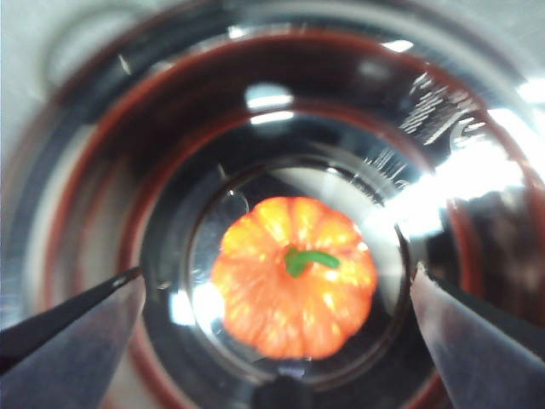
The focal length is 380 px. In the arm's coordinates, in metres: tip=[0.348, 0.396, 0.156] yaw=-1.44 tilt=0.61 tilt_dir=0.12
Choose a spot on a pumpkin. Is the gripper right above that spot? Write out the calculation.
Pumpkin: at (294, 274)
Going straight down, the gripper lands at: (277, 281)
Offset right in the picture: about 0.006 m
Offset up in the picture: about 0.003 m
Picture right, in the arm's axes = (cos(yaw), sin(yaw)) = (cos(-1.44), sin(-1.44)) = (0.130, -0.991)
Picture up, in the arm's axes = (-sin(yaw), cos(yaw)) = (0.991, 0.130)
Move = offset right * picture right + offset up * picture up = 0.006 * (0.130, -0.991) + 0.003 * (0.991, 0.130) = (0.004, -0.006) m
New position = tip + move = (0.348, 0.396) + (0.004, -0.006) = (0.352, 0.390) m
Distance to move = sqrt(0.004^2 + (-0.006)^2) = 0.007 m
Lined up (within 0.02 m)? 0.007 < 0.02, so yes
